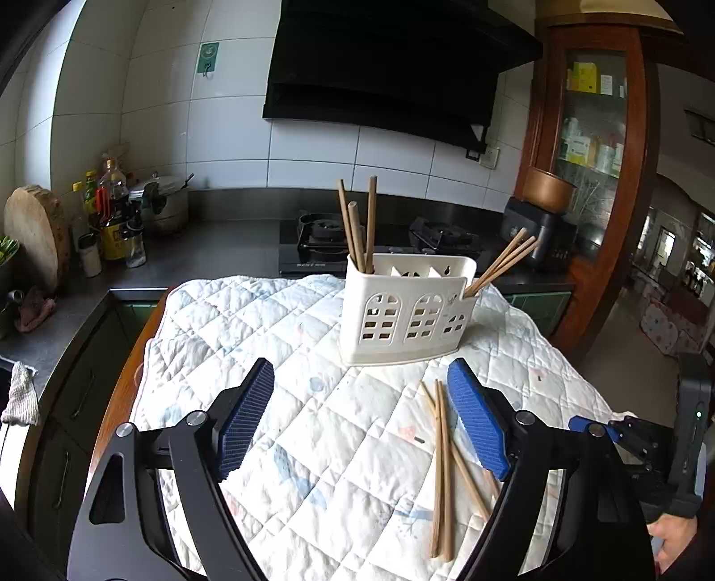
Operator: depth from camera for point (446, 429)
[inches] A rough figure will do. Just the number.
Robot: 11
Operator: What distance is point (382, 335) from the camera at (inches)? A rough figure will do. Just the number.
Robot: 14
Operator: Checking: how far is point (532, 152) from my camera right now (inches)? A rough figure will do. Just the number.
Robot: 42
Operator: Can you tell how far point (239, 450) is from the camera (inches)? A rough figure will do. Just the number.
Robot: 3
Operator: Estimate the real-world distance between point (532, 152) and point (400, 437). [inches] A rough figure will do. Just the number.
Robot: 56
